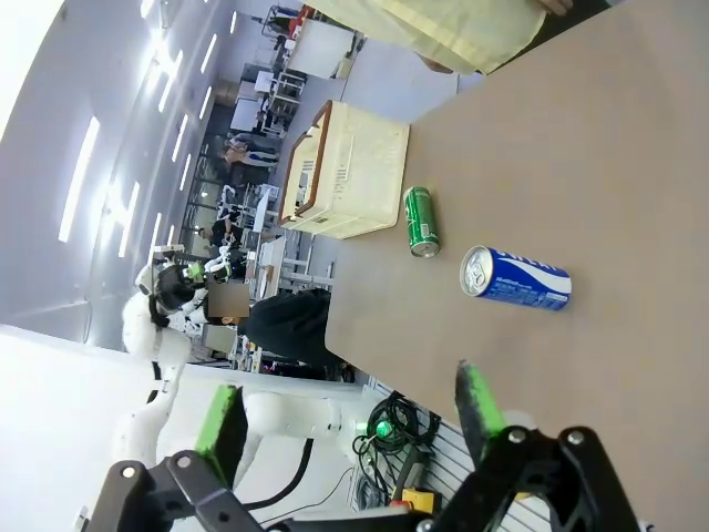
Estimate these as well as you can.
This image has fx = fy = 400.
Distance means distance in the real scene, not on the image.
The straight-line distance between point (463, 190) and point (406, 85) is 2701 millimetres.
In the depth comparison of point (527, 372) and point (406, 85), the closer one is point (527, 372).
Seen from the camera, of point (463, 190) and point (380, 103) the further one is point (380, 103).
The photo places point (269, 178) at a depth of 5082 millimetres.
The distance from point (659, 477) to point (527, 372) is 225 millimetres.
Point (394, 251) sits 880 millimetres from the camera.
